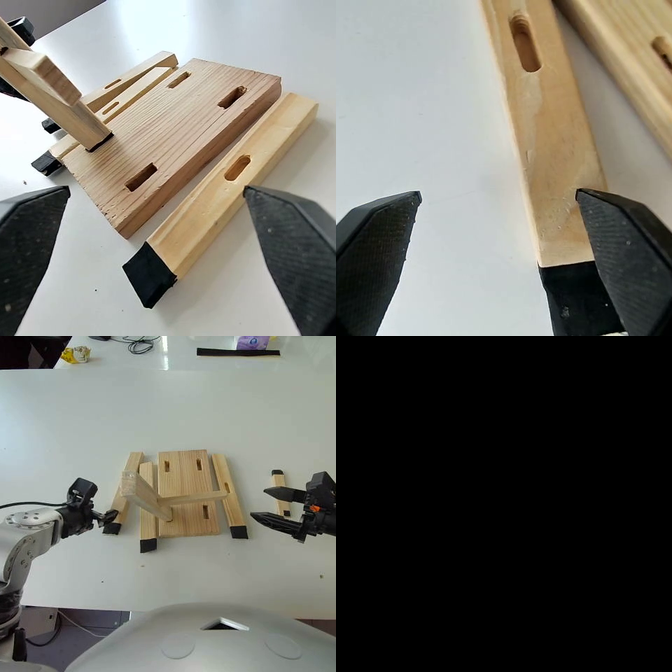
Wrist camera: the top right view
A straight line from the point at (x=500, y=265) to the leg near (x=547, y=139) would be 2.7 inches long.
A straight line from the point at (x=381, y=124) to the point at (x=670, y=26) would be 6.3 inches long.
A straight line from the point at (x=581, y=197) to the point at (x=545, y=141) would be 1.3 inches long.
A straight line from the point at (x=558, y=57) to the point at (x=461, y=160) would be 2.9 inches long.
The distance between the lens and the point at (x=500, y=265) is 4.2 inches.
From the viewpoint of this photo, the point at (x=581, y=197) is 3.5 inches away.
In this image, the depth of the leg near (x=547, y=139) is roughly 4.2 inches.
